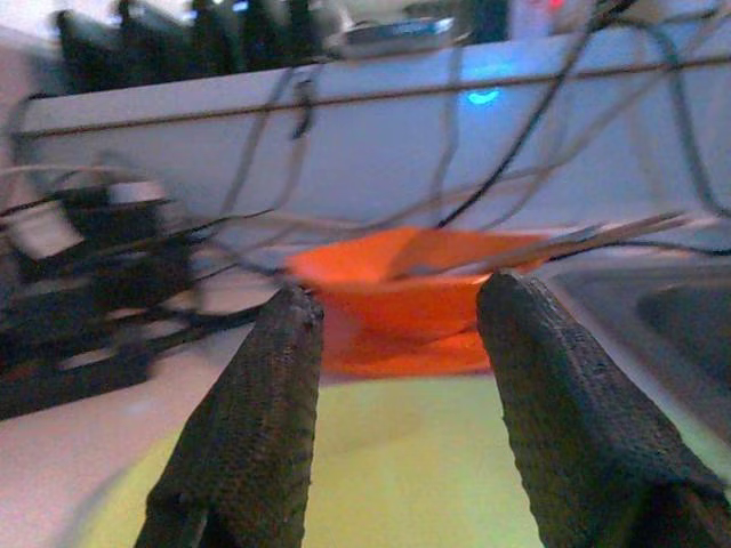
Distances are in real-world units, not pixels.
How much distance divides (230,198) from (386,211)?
0.190 meters

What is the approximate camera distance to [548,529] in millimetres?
68

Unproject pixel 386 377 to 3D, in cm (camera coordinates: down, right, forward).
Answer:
(6.4, 1.1, 29.6)

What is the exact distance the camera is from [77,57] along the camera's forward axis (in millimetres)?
571

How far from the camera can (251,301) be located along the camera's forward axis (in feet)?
1.510

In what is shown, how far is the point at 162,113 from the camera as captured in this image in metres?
0.537

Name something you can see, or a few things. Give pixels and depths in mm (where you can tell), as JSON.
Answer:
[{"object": "utensil", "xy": [536, 248], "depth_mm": 318}, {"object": "orange bowl", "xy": [399, 284]}]

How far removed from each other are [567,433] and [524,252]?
27.3cm

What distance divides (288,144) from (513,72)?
10.02 inches

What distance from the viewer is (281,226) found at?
0.552 m

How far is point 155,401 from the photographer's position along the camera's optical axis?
304mm

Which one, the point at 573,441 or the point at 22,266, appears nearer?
the point at 573,441

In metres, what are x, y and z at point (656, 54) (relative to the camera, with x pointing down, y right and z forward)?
(-0.221, 0.282, 0.453)

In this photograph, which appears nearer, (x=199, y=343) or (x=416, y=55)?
(x=199, y=343)

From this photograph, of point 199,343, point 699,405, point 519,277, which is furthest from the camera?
point 199,343

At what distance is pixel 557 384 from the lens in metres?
0.067

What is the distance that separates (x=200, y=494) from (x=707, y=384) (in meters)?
0.311

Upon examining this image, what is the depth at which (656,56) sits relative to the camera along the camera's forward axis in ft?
1.488
